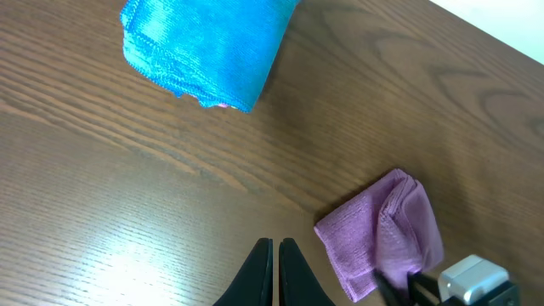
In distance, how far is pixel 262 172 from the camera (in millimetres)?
335

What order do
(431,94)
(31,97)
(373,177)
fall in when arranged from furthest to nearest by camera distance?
(431,94)
(373,177)
(31,97)

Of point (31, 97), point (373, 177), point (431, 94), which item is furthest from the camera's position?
point (431, 94)

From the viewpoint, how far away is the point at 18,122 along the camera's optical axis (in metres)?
0.280

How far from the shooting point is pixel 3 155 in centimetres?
27.5

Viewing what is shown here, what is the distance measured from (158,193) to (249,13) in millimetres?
211

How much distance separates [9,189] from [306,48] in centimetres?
36.3

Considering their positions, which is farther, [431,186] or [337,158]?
[431,186]

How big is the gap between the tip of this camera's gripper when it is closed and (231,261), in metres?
0.249

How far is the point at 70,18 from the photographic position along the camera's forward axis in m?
0.296

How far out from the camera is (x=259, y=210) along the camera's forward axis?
332 millimetres

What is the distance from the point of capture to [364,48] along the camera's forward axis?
37.9cm

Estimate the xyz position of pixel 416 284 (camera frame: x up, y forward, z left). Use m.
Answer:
(-0.125, 0.262, -0.136)

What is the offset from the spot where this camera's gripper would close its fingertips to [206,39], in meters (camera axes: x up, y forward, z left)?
(0.133, 0.146, 0.059)

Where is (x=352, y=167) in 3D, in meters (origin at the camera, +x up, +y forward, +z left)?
(-0.019, 0.363, -0.102)

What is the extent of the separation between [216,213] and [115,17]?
0.819ft

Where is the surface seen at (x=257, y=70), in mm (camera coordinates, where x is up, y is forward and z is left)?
(81, 268, 17)

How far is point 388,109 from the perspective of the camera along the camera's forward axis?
38.2 cm

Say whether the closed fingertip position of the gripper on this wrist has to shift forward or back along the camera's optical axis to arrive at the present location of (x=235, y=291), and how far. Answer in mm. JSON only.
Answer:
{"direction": "back", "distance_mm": 36}

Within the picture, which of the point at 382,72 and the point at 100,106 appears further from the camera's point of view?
the point at 382,72

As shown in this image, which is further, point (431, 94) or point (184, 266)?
point (431, 94)

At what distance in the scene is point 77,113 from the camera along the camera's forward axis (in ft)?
0.960

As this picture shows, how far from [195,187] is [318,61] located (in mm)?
222

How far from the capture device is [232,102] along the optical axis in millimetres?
260

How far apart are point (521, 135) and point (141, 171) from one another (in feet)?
1.835

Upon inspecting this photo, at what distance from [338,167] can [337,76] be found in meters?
0.121

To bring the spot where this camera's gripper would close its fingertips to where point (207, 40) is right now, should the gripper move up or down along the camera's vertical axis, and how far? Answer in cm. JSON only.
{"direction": "up", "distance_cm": 13.3}
